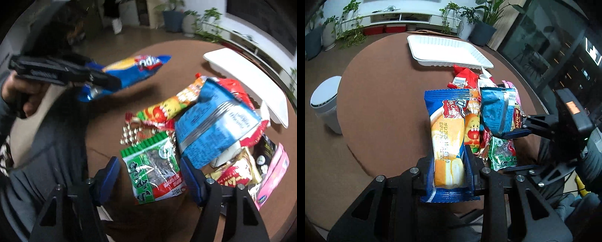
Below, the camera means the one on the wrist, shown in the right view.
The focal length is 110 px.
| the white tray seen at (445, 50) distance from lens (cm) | 41.7 |
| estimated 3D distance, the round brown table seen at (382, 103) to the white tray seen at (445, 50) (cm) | 35.7 |
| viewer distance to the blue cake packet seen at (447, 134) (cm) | 11.6 |
